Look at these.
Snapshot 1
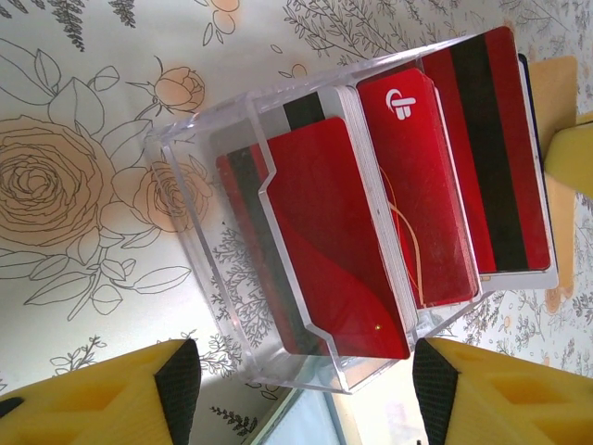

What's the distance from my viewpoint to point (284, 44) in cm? Approximately 16.2 centimetres.
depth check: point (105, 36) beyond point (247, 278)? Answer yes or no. No.
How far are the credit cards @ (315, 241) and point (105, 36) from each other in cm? Approximately 9.8 centimetres.
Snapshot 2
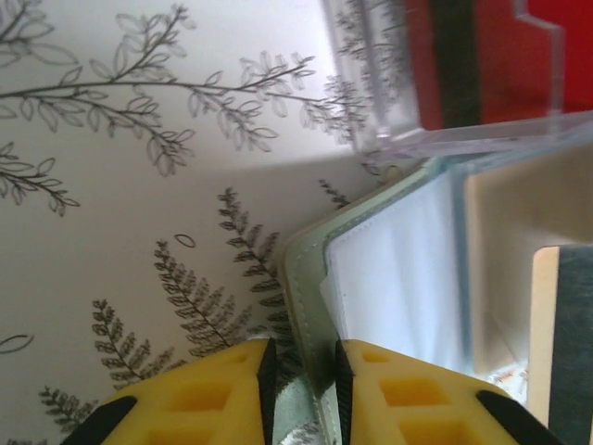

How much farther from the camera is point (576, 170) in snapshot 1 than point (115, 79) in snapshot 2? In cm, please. 4.7 centimetres.
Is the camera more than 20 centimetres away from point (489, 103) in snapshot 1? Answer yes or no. No.
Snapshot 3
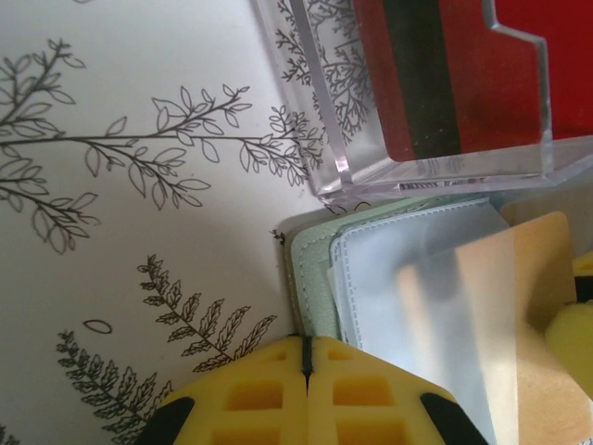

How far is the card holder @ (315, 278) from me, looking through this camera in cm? Approximately 9.1 centimetres.
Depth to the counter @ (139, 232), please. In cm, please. Approximately 7.0 centimetres.
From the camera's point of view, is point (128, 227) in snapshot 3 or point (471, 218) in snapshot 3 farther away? Point (471, 218) in snapshot 3.
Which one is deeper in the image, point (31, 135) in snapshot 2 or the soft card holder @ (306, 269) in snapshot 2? The soft card holder @ (306, 269) in snapshot 2.
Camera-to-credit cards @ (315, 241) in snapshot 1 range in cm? Approximately 12.4 centimetres.
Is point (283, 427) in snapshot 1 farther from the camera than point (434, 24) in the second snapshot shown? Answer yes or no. Yes.
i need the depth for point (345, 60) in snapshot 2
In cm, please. Approximately 10.0 centimetres.
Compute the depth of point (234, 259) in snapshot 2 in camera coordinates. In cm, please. Approximately 9.4 centimetres.
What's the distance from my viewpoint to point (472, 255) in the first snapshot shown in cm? Approximately 13.1 centimetres.
